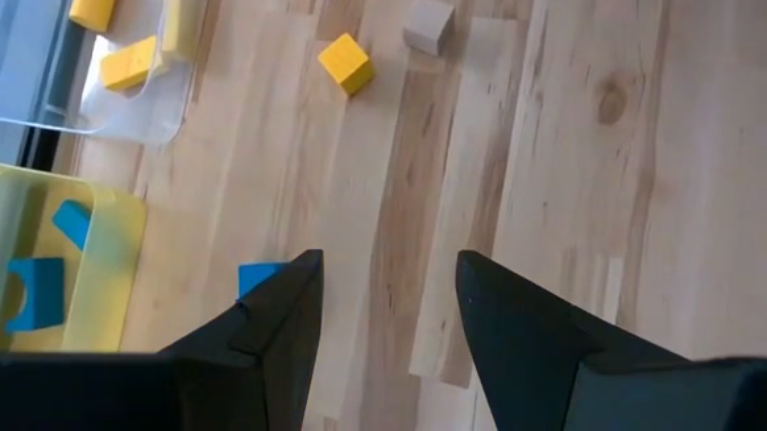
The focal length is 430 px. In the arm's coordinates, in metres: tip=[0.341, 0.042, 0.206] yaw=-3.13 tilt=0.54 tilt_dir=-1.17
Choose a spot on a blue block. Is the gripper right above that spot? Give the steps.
Blue block: at (37, 272)
Where the gripper would land: (438, 264)
Gap right in the picture ≈ -0.337 m
Gap up in the picture ≈ -0.007 m
Picture right, in the arm's axes = (cos(yaw), sin(yaw)) = (cos(-3.13), sin(-3.13)) = (-1.000, -0.012)
Picture up, in the arm's axes = (-sin(yaw), cos(yaw)) = (0.012, -1.000)
Move = gap right × picture right + gap up × picture up = -0.337 × (-1.000, -0.012) + (-0.007) × (0.012, -1.000) = (0.337, 0.011) m
New position = tip + move = (0.341, 0.042) + (0.337, 0.011) = (0.678, 0.053) m
Length of the move = √(0.337² + 0.011²) = 0.337 m
Lined up (within 0.02 m)? 0.337 ≥ 0.02, so no
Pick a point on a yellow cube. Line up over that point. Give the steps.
Yellow cube: at (345, 61)
Where the gripper would land: (438, 264)
Gap right in the picture ≈ -0.062 m
Gap up in the picture ≈ 0.151 m
Picture right, in the arm's axes = (cos(yaw), sin(yaw)) = (cos(-3.13), sin(-3.13)) = (-1.000, -0.012)
Picture up, in the arm's axes = (-sin(yaw), cos(yaw)) = (0.012, -1.000)
Move = gap right × picture right + gap up × picture up = -0.062 × (-1.000, -0.012) + 0.151 × (0.012, -1.000) = (0.064, -0.150) m
New position = tip + move = (0.341, 0.042) + (0.064, -0.150) = (0.405, -0.108) m
Length of the move = √(0.064² + (-0.150)²) = 0.163 m
Lined up before moving (within 0.02 m)? 0.163 ≥ 0.02, so no
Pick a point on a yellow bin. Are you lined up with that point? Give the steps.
Yellow bin: at (5, 231)
Where the gripper would land: (438, 264)
Gap right in the picture ≈ -0.371 m
Gap up in the picture ≈ 0.028 m
Picture right, in the arm's axes = (cos(yaw), sin(yaw)) = (cos(-3.13), sin(-3.13)) = (-1.000, -0.012)
Picture up, in the arm's axes = (-sin(yaw), cos(yaw)) = (0.012, -1.000)
Move = gap right × picture right + gap up × picture up = -0.371 × (-1.000, -0.012) + 0.028 × (0.012, -1.000) = (0.371, -0.024) m
New position = tip + move = (0.341, 0.042) + (0.371, -0.024) = (0.712, 0.018) m
Length of the move = √(0.371² + (-0.024)²) = 0.372 m
Lined up (within 0.02 m)? 0.372 ≥ 0.02, so no
